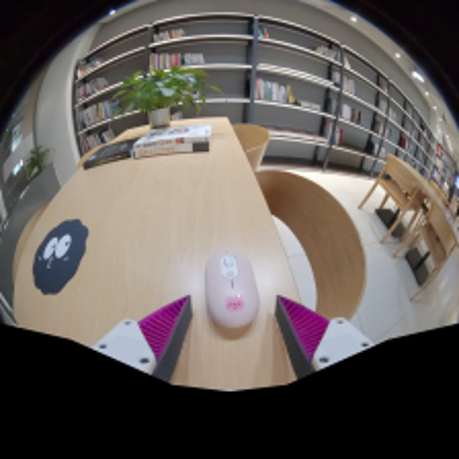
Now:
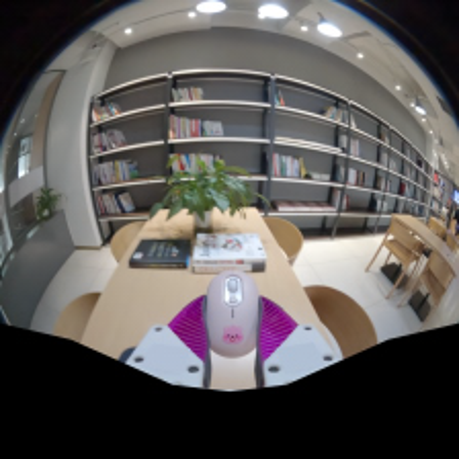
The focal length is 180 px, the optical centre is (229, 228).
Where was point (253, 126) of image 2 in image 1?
[236, 56]
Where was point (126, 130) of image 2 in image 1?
[109, 76]
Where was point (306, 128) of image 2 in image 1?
[294, 60]
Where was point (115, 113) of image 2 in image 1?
[98, 64]
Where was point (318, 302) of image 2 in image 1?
[278, 192]
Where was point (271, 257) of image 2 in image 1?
[222, 142]
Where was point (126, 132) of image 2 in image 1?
[109, 78]
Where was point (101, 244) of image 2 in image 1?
hidden
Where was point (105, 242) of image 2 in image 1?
hidden
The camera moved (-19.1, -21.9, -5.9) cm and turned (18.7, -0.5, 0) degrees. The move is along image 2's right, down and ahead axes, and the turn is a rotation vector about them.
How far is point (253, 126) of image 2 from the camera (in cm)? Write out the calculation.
Match in image 1: (236, 56)
Lens distortion: too large to triangulate
Depth by eye ≈ 190.2 cm
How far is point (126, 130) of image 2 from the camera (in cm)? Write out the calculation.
Match in image 1: (109, 76)
Lens distortion: too large to triangulate
Depth by eye ≈ 174.0 cm
